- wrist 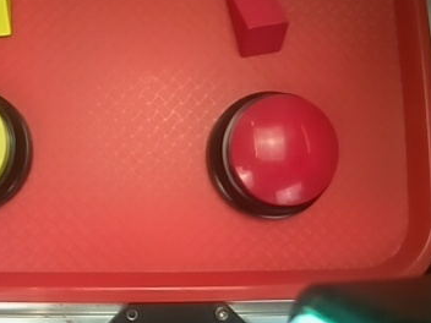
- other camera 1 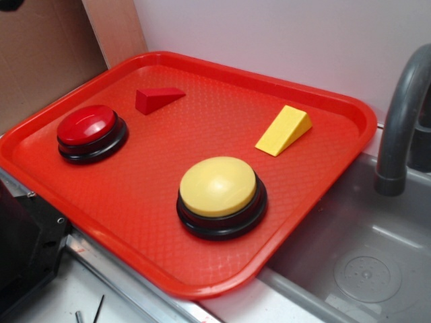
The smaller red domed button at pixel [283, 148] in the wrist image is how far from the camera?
0.281 m
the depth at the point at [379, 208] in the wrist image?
0.327 m
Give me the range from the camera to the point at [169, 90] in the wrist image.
0.309 m
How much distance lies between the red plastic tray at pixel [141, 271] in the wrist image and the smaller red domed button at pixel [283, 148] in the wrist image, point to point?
0.132 m
